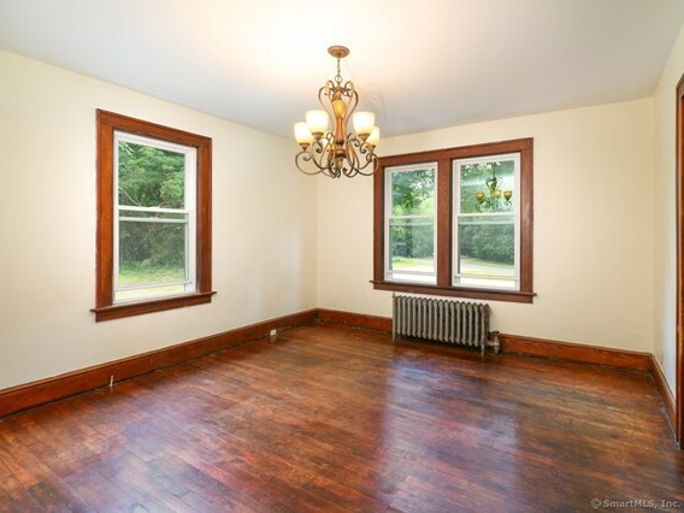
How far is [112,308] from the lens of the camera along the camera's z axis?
3446 millimetres

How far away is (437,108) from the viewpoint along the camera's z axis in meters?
4.13

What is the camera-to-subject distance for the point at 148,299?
12.5 feet

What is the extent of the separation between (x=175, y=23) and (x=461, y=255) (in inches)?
153

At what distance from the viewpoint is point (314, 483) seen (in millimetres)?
2083

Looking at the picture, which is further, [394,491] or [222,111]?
[222,111]

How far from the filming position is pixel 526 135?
4390 mm

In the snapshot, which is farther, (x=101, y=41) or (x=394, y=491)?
(x=101, y=41)

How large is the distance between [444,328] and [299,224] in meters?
2.46

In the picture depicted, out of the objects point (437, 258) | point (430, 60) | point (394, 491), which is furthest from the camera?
point (437, 258)

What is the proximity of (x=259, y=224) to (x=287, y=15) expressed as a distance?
2.92 m

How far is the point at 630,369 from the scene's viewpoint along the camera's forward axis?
3.93m

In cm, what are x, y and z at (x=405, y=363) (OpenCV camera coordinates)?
(66, 112, 412)

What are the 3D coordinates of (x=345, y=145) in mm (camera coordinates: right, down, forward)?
(20, -822, 2867)

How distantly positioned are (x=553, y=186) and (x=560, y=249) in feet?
2.28

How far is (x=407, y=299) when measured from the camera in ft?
16.3

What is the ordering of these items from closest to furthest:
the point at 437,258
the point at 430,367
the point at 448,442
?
the point at 448,442 → the point at 430,367 → the point at 437,258

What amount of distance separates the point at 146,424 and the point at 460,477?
2113 mm

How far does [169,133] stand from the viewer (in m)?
3.87

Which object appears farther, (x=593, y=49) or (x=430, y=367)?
(x=430, y=367)

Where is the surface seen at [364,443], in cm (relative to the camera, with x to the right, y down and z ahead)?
(14, 120, 249)

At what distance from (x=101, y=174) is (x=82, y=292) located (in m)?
1.04

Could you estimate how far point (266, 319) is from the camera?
511 centimetres
